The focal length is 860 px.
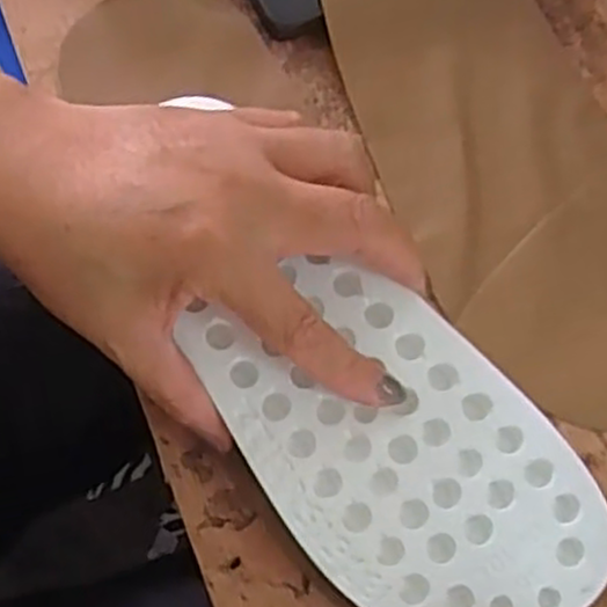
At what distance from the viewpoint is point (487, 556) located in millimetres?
297

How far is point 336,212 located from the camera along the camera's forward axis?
0.943 ft

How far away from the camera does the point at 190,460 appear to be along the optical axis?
32.4cm

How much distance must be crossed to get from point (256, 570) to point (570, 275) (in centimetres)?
17.6

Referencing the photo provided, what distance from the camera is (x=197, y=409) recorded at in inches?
11.82

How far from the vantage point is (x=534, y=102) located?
0.39 meters

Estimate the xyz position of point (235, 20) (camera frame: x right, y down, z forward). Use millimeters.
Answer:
(-31, -124, 387)

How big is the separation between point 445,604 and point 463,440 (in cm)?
5.6

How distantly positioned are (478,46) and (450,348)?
0.485 feet

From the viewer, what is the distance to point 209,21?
386 millimetres

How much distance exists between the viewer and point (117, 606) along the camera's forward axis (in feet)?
1.60

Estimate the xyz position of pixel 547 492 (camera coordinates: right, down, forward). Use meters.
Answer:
(0.084, 0.067, 0.305)

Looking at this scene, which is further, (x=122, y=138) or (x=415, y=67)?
(x=415, y=67)

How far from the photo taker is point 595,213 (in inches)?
14.89

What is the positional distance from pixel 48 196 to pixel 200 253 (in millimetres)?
52

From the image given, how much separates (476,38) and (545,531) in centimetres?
21.1

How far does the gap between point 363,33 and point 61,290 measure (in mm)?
181

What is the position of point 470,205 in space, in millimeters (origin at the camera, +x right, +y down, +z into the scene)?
(68, -40, 371)

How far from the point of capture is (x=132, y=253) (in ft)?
0.88
